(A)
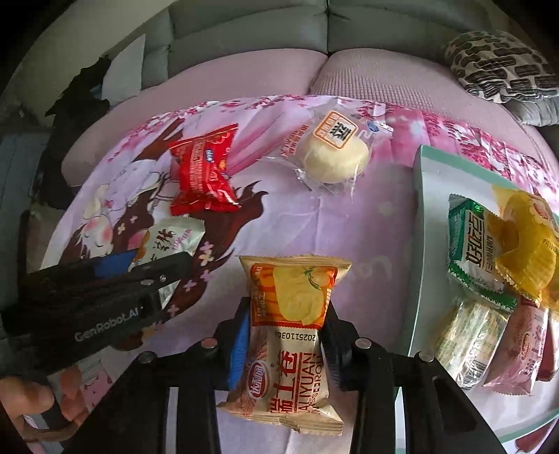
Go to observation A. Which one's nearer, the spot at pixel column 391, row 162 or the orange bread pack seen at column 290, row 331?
orange bread pack seen at column 290, row 331
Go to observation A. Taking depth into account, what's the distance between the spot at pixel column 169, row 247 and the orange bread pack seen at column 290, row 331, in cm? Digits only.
11.0
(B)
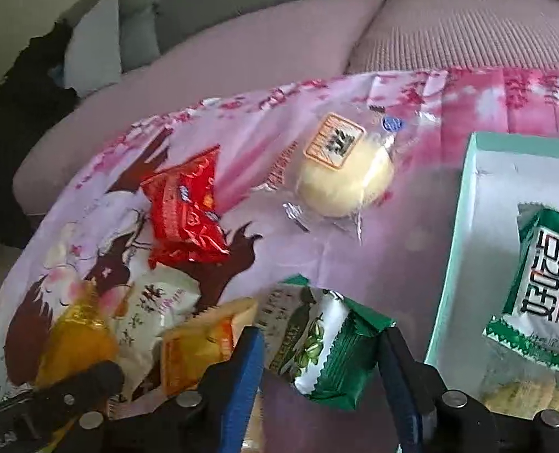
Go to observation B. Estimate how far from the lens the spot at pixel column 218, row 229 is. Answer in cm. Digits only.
24.0
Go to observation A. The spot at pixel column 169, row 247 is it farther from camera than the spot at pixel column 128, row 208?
no
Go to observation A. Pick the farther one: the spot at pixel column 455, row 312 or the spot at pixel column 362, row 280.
spot at pixel column 362, row 280
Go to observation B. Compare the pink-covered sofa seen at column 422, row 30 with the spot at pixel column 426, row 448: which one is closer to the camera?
spot at pixel column 426, row 448
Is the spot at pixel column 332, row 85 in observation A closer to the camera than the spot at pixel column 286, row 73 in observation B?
yes
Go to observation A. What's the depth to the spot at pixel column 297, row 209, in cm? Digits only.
17.0
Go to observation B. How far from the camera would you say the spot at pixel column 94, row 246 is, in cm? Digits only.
30.4
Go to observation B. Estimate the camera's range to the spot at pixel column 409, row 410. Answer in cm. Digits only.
6.5
